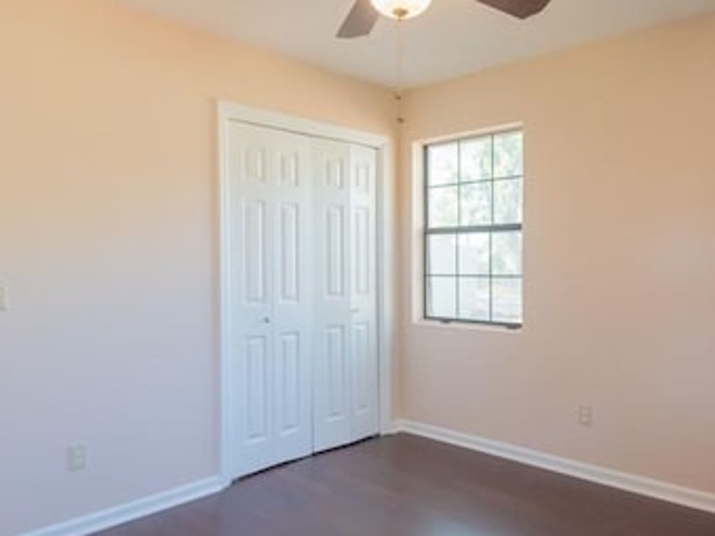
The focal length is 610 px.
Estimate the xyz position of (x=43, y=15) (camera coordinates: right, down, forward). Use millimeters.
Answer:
(-1387, -1114, 2810)

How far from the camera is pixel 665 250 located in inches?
124

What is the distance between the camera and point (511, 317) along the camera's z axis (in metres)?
3.93

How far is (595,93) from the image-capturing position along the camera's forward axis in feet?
11.2

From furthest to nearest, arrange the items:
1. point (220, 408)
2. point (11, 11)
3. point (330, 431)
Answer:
1. point (330, 431)
2. point (220, 408)
3. point (11, 11)

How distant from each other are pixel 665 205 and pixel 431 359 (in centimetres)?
185

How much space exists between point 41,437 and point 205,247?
3.96 ft

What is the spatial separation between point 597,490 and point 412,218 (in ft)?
7.02

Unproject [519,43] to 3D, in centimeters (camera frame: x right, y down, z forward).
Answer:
(93, -127, 347)

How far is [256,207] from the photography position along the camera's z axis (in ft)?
12.0

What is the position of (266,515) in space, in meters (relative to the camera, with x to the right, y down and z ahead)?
(-0.45, 1.24, 3.06)

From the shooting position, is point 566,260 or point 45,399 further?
point 566,260

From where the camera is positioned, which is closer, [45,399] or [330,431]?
[45,399]

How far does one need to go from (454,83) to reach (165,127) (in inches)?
76.6

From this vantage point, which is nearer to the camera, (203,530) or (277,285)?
(203,530)

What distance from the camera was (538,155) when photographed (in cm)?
367

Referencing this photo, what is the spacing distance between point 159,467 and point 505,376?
2096mm

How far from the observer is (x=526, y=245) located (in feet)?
12.2

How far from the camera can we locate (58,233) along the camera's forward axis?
9.37ft

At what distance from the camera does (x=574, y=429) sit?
351cm

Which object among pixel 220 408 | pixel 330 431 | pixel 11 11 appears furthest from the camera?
pixel 330 431

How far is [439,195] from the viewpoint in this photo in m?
4.38

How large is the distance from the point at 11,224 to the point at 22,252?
0.12 m
